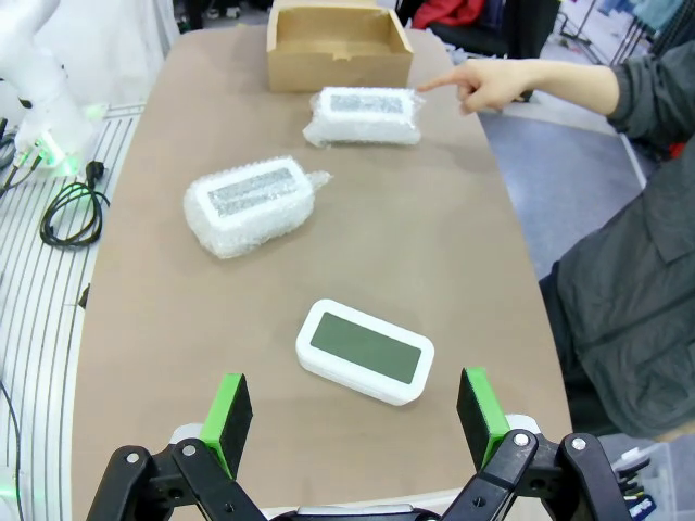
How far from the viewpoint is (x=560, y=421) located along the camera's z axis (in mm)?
408

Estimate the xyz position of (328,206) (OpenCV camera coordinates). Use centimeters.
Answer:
(-2.6, -8.2, 52.8)

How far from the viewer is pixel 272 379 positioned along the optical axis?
41.2cm

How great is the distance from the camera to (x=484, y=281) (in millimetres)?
494

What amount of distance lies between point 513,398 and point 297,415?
0.249 meters

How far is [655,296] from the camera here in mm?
423

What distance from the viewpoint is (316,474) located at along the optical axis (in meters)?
0.367

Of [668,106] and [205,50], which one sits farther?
[205,50]

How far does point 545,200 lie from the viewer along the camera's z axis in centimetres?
184.2

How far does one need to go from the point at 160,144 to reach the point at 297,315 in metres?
0.365

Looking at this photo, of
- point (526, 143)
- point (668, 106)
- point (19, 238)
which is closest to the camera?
point (668, 106)

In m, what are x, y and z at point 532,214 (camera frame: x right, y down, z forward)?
(0.905, -0.262, 1.782)

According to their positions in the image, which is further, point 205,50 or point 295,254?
point 205,50

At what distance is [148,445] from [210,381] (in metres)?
0.103

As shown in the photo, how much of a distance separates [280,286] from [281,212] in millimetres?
87

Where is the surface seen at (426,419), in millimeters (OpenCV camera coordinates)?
(86, 165, 404)

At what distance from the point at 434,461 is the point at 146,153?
59.0 cm

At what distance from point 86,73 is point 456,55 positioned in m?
2.299

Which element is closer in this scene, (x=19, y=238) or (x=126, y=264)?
(x=126, y=264)

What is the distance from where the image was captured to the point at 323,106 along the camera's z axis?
54.8 centimetres

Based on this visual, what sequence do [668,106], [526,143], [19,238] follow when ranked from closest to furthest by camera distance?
[668,106] → [19,238] → [526,143]

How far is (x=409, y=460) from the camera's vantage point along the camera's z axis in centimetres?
38.1

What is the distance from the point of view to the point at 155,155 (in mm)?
550
